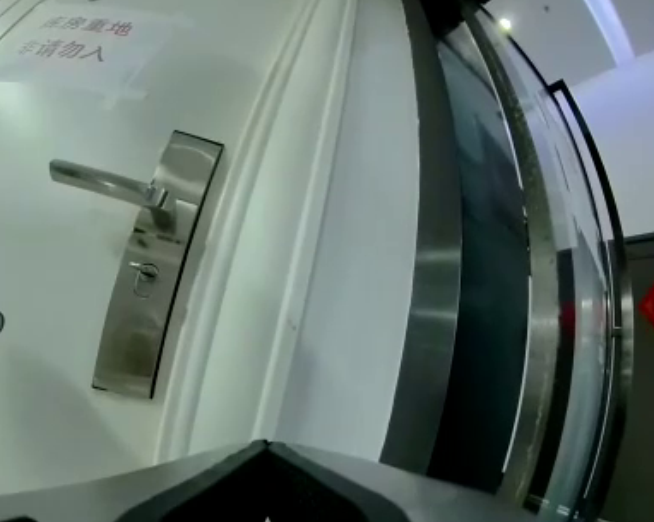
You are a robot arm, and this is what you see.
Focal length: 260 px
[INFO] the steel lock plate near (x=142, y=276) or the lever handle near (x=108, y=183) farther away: the steel lock plate
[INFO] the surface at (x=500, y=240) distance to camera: 38.5 cm
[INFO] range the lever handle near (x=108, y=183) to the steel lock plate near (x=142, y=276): 10.1 cm
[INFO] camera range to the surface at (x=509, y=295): 35.6 cm
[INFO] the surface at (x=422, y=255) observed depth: 41.3 cm
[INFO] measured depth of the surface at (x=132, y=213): 25.2 cm
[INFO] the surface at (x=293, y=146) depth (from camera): 32.6 cm
